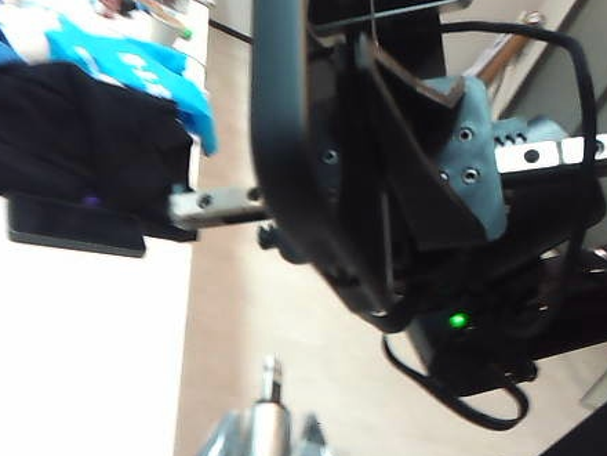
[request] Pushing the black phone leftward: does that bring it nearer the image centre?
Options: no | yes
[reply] no
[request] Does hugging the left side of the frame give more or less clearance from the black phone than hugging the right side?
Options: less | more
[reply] less
